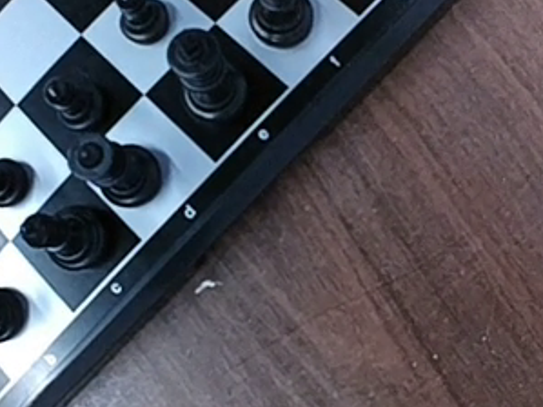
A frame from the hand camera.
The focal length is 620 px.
Pixel (x=413, y=191) is at a depth of 19.2 cm.
From the lens, pixel (x=175, y=240) is about 18.0 cm away.
Pixel (x=431, y=233) appears at a camera distance of 19.1 cm.
Pixel (x=222, y=124) has a depth from the camera of 18.2 cm.
The depth of pixel (x=286, y=326) is 19.1 cm.
Pixel (x=222, y=124) and pixel (x=286, y=326) are 6.5 cm apart.
